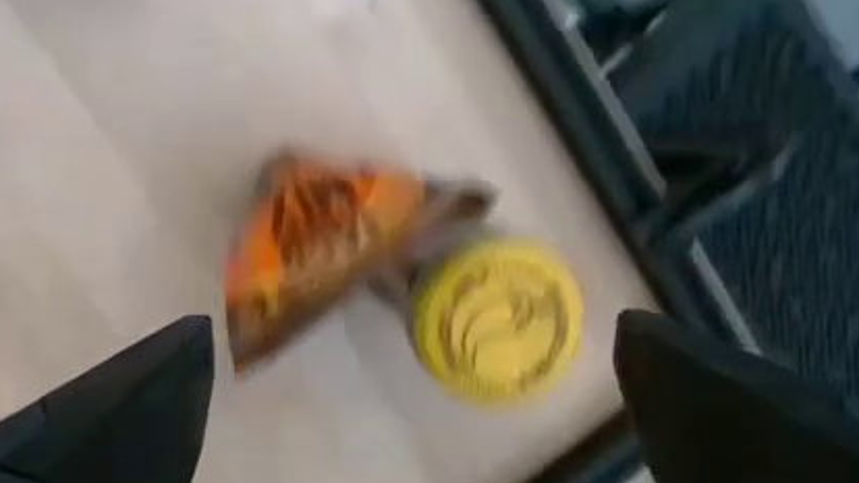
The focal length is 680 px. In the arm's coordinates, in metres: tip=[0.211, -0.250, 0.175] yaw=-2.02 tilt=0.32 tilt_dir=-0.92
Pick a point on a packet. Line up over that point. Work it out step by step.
Packet: pixel (314, 243)
Where the gripper would land: (350, 276)
Offset right in the picture ≈ -0.006 m
Offset up in the picture ≈ 0.005 m
Picture right, in the arm's axes = (cos(yaw), sin(yaw)) = (cos(-2.02), sin(-2.02)) = (-0.434, -0.901)
Picture up, in the arm's axes = (-sin(yaw), cos(yaw)) = (0.901, -0.434)
Move = offset right × picture right + offset up × picture up = -0.006 × (-0.434, -0.901) + 0.005 × (0.901, -0.434) = (0.007, 0.003) m
New position = tip + move = (0.211, -0.250) + (0.007, 0.003) = (0.218, -0.247) m
Distance to move = √(0.007² + 0.003²) = 0.008 m
Lined up before the move (within 0.02 m)? 0.008 < 0.02, so yes
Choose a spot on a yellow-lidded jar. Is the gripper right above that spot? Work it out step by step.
Yellow-lidded jar: pixel (494, 320)
Where the gripper would land: (350, 276)
Offset right in the picture ≈ 0.041 m
Offset up in the picture ≈ -0.014 m
Picture right, in the arm's axes = (cos(yaw), sin(yaw)) = (cos(-2.02), sin(-2.02)) = (-0.434, -0.901)
Picture up, in the arm's axes = (-sin(yaw), cos(yaw)) = (0.901, -0.434)
Move = offset right × picture right + offset up × picture up = 0.041 × (-0.434, -0.901) + (-0.014) × (0.901, -0.434) = (-0.030, -0.031) m
New position = tip + move = (0.211, -0.250) + (-0.030, -0.031) = (0.181, -0.281) m
Distance to move = √((-0.030)² + (-0.031)²) = 0.043 m
Lined up (within 0.02 m)? 0.043 ≥ 0.02, so no
